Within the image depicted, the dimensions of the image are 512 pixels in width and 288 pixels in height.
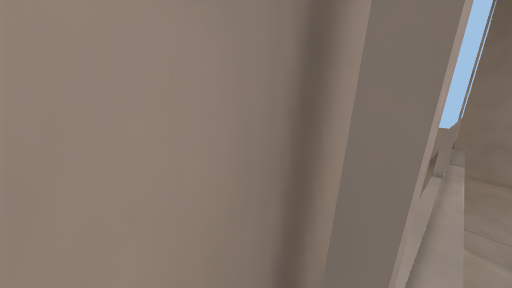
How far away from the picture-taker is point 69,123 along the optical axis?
0.328 ft

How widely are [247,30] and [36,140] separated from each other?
15.2cm

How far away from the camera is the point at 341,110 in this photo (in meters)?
0.314

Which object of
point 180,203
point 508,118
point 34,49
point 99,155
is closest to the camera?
point 34,49

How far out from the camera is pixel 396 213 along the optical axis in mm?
143

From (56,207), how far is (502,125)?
15.882ft

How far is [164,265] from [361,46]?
39.0 centimetres

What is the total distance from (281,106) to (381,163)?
0.109 m

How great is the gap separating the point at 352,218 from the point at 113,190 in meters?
0.181

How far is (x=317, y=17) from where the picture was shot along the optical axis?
22.2cm

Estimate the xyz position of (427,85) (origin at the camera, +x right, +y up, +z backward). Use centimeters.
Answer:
(10.9, 3.7, -12.3)

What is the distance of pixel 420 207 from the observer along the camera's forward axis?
2.577 feet

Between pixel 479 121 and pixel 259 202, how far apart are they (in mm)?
4663

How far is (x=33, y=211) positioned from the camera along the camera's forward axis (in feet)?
0.321

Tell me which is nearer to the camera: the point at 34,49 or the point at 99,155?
the point at 34,49

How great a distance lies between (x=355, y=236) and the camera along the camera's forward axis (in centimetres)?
16.6

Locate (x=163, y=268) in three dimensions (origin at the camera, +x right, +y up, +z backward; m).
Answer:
(-0.074, -0.099, -0.154)

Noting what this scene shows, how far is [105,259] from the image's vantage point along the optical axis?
124 mm

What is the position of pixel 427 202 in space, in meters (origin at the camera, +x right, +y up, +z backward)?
(0.740, -0.252, -0.833)

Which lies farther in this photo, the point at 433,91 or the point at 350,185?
the point at 350,185

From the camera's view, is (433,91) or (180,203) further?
(180,203)

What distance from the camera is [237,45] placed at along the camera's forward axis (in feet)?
0.519

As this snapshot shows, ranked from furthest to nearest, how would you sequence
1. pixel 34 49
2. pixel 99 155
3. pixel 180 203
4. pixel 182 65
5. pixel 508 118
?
1. pixel 508 118
2. pixel 180 203
3. pixel 182 65
4. pixel 99 155
5. pixel 34 49
